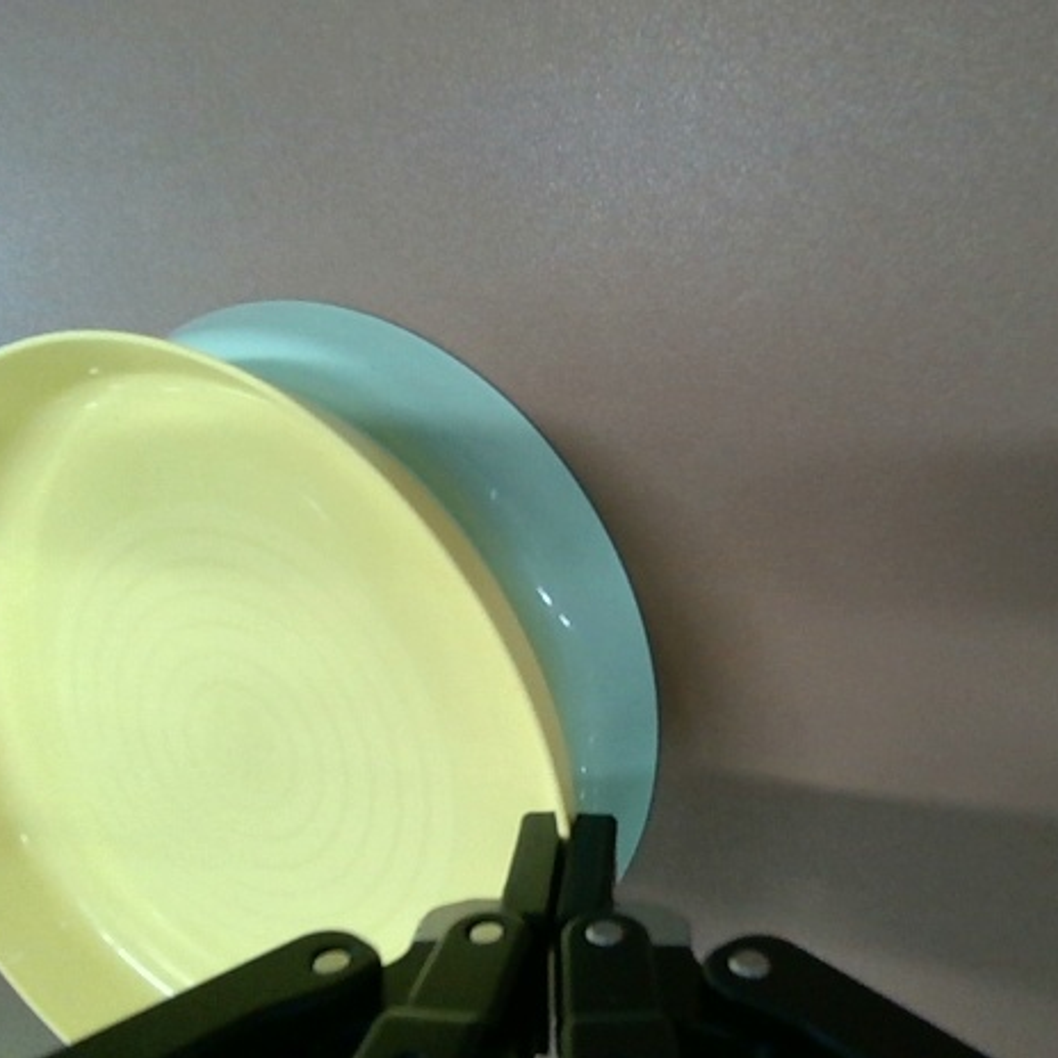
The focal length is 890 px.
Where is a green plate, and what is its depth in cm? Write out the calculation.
Location: (562, 573)
Opposite edges: (286, 301), (660, 746)
Span in pixels = √((660 - 286)² + (746 - 301)²) = 581 px
True span ≈ 12.6 cm
Depth = focal length × true span / span in pixels = 890 × 12.6 / 581 = 19.3 cm
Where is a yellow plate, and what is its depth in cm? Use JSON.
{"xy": [197, 687], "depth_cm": 20.1}
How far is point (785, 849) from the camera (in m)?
0.186
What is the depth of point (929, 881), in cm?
17.5
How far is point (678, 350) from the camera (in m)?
0.167
